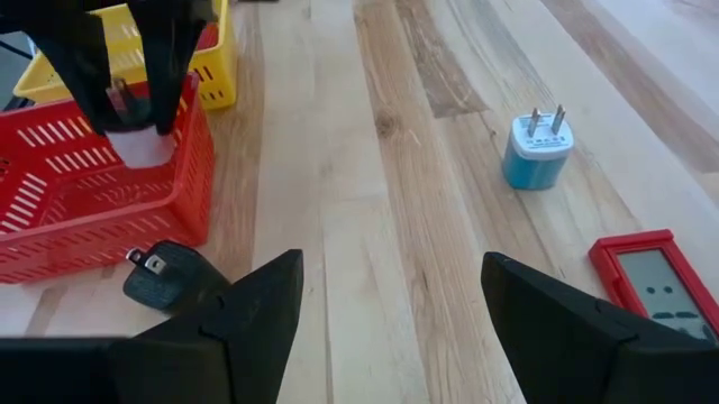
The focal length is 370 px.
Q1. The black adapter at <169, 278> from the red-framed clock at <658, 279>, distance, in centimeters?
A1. Roughly 23.0 cm.

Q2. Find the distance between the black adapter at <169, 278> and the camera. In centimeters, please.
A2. 17.3 cm.

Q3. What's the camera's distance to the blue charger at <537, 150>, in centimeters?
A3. 19.5 cm or so.

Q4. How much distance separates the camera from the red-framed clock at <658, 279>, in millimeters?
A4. Looks like 169 mm.

